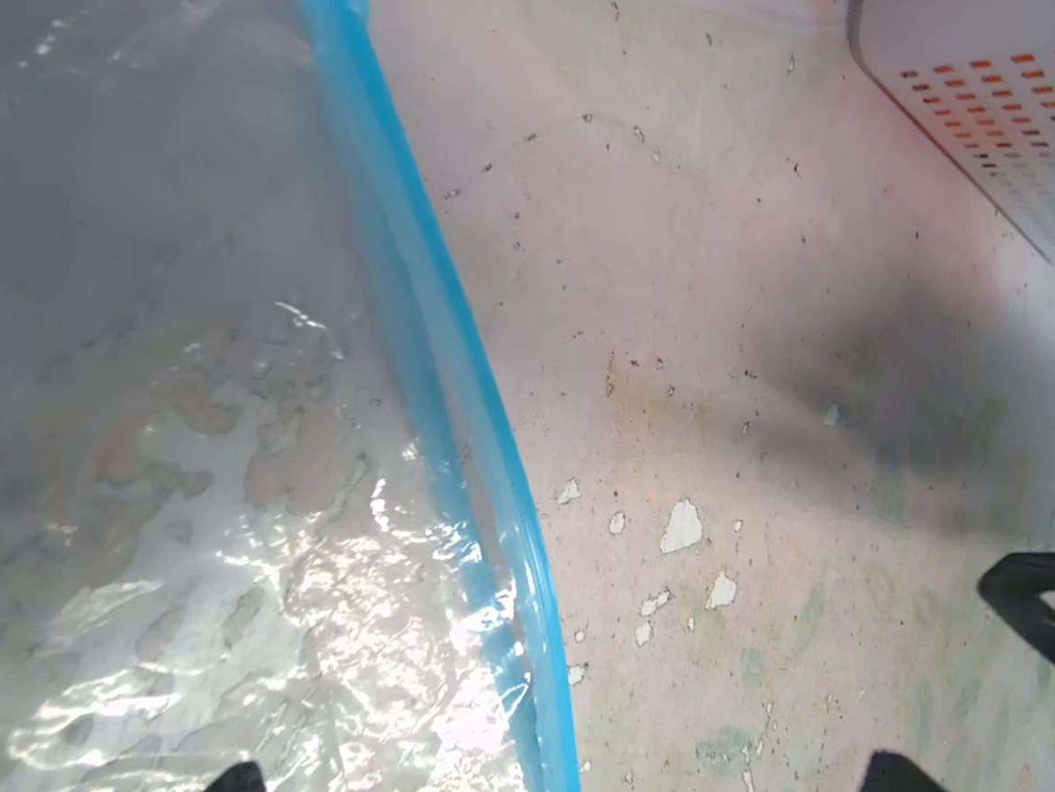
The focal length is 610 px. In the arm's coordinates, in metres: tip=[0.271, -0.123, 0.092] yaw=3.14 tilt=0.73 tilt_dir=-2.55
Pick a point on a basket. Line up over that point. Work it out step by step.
Basket: at (1035, 118)
Going straight down, the gripper lands at: (370, 617)
Error right in the picture ~ 0.255 m
Error up in the picture ~ 0.153 m
Picture right, in the arm's axes = (cos(yaw), sin(yaw)) = (cos(3.14), sin(3.14)) = (-1.000, 0.002)
Picture up, in the arm's axes = (-sin(yaw), cos(yaw)) = (-0.002, -1.000)
Move = error right * picture right + error up * picture up = 0.255 * (-1.000, 0.002) + 0.153 * (-0.002, -1.000) = (-0.255, -0.152) m
New position = tip + move = (0.271, -0.123) + (-0.255, -0.152) = (0.016, -0.275) m
Distance to move = sqrt((-0.255)**2 + (-0.152)**2) = 0.297 m
Already lined up (within 0.02 m)? 0.297 >= 0.02, so no
